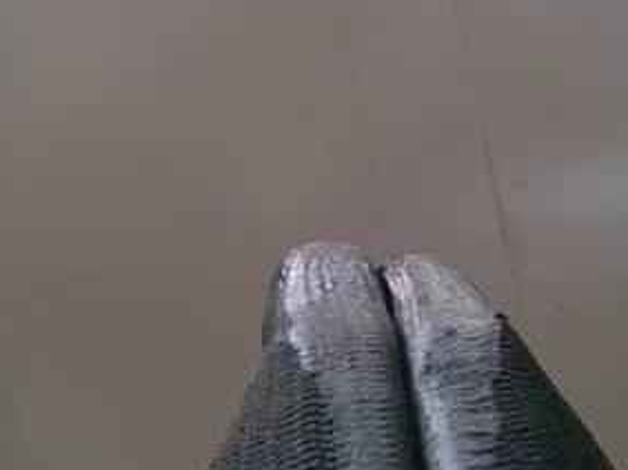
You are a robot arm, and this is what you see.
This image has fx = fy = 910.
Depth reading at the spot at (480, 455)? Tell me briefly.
Approximately 64 millimetres.

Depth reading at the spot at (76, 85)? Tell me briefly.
Approximately 223 millimetres.

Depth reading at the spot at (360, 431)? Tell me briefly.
Approximately 65 millimetres.

